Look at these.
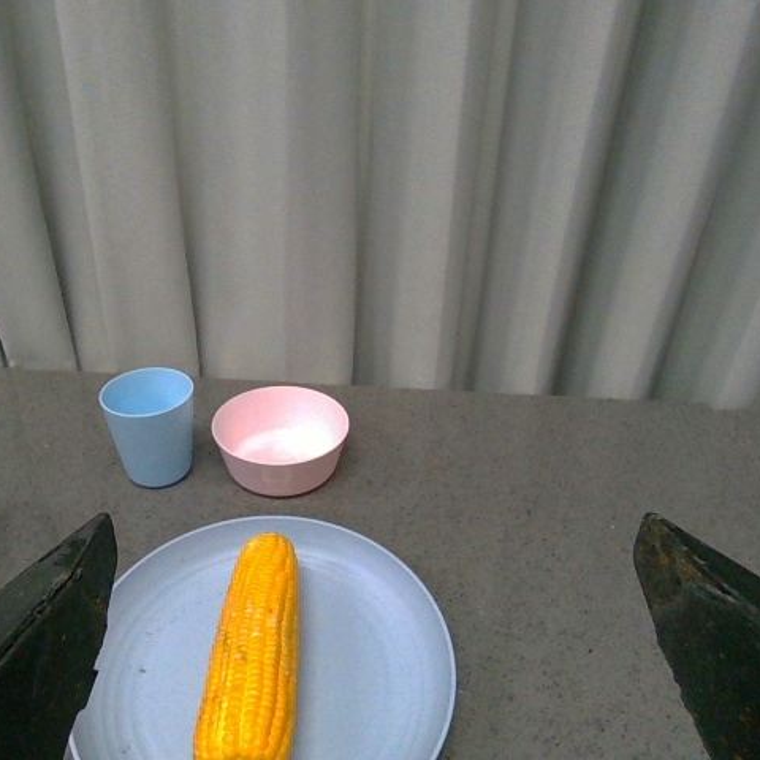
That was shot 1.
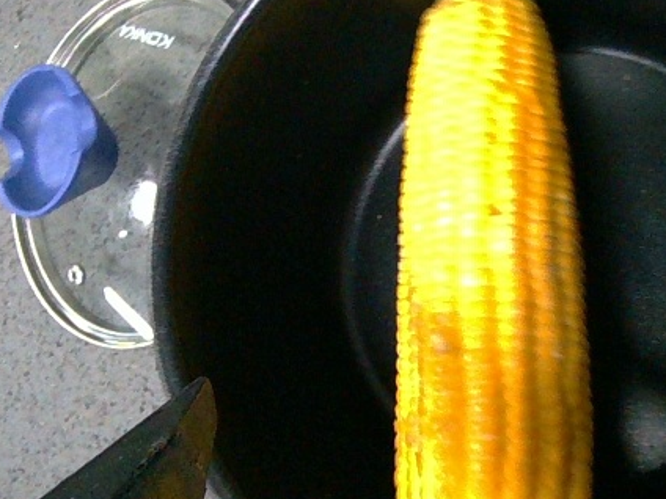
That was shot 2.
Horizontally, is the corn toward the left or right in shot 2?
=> right
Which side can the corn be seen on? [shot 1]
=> left
